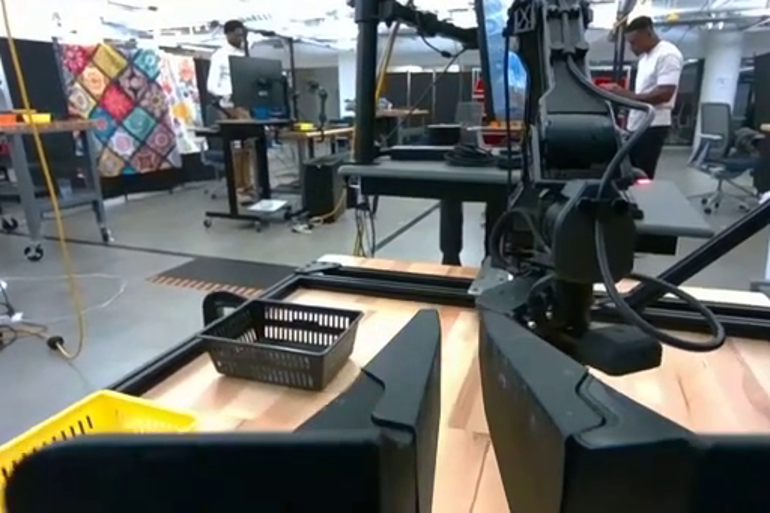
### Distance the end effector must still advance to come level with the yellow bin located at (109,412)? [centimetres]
Around 23.6 centimetres.

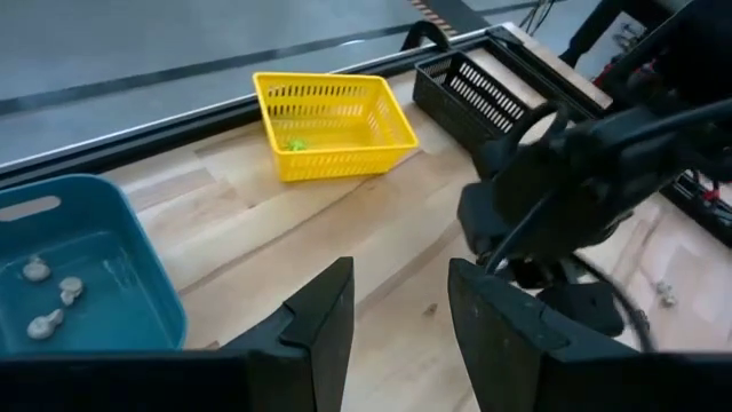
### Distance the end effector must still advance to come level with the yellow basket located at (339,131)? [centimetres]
Around 35.1 centimetres.

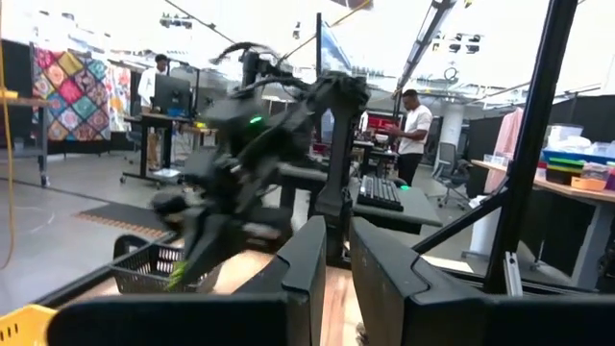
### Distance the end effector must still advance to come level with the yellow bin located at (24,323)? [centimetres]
Around 18.0 centimetres.

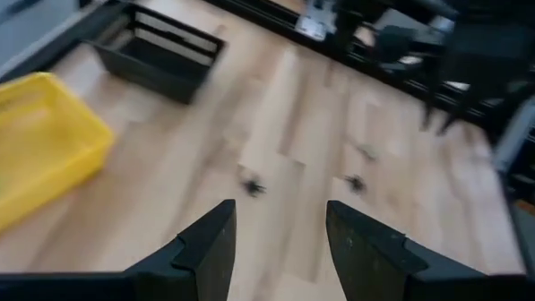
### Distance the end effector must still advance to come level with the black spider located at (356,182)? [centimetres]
Around 29.0 centimetres.

